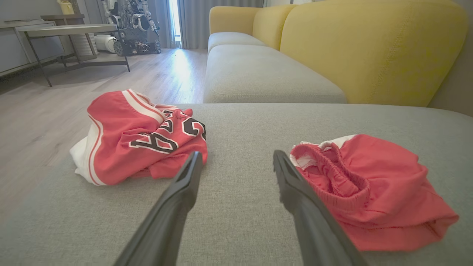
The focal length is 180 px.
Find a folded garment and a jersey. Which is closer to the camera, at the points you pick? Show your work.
Folded garment: at (370, 188), depth ~ 19.7 cm
Jersey: at (136, 137), depth ~ 23.0 cm
Compare the depths: 19.7 < 23.0
Closer: folded garment
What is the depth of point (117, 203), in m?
0.220
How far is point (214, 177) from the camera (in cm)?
25.4
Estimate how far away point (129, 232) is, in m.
0.194
